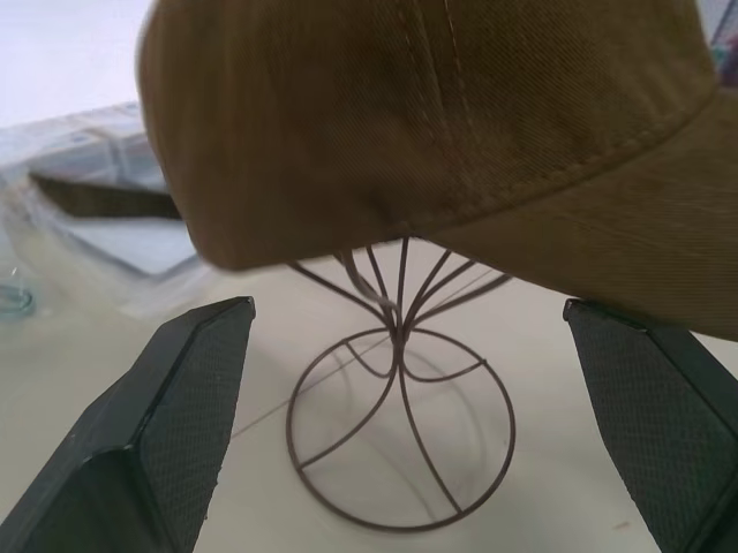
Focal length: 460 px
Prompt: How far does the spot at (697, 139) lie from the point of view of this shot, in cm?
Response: Estimated at 8.4 centimeters.

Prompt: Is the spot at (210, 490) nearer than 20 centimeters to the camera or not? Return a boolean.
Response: true

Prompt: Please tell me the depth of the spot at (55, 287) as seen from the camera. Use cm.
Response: 38.3 centimeters from the camera.

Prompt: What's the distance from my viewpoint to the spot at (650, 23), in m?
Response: Around 0.079 meters.

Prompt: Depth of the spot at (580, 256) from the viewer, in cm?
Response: About 8.7 centimeters.

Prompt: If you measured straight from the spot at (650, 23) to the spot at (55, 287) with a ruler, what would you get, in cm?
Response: My estimate is 44.2 centimeters.

